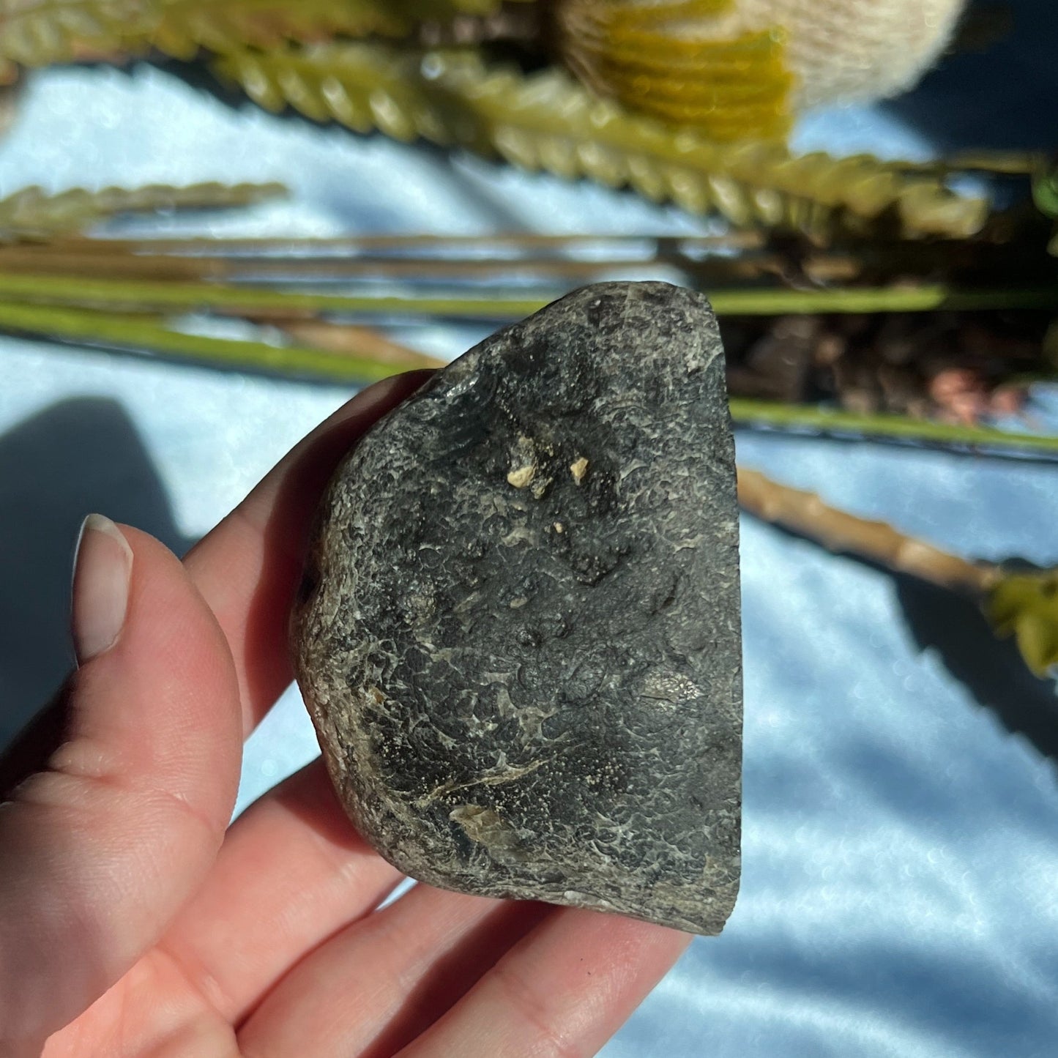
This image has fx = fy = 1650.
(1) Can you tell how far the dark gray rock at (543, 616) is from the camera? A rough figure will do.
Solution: approx. 18 cm
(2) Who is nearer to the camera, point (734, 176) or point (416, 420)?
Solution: point (416, 420)
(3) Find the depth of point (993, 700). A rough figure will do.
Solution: approx. 26 cm
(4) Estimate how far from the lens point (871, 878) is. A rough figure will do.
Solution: approx. 25 cm
